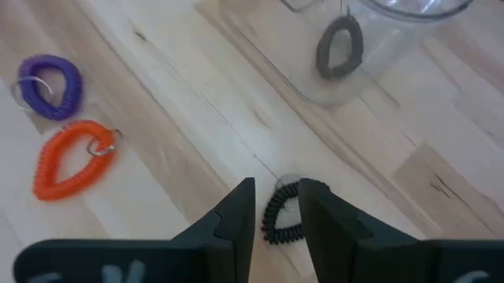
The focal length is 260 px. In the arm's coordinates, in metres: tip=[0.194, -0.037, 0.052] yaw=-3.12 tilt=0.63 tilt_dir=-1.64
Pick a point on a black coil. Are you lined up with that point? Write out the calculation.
Black coil: pixel (284, 214)
Spot straight below the gripper: (262, 196)
Offset right in the image ≈ 0.015 m
Offset up in the image ≈ -0.011 m
Image right, in the arm's axes = (cos(yaw), sin(yaw)) = (cos(-3.12), sin(-3.12)) = (-1.000, -0.022)
Image up, in the arm's axes = (-sin(yaw), cos(yaw)) = (0.022, -1.000)
Move = offset right × image right + offset up × image up = 0.015 × (-1.000, -0.022) + (-0.011) × (0.022, -1.000) = (-0.015, 0.011) m
New position = tip + move = (0.194, -0.037) + (-0.015, 0.011) = (0.179, -0.026) m
Distance to move = √((-0.015)² + 0.011²) = 0.019 m
Lined up (within 0.02 m)? 0.019 < 0.02, so yes
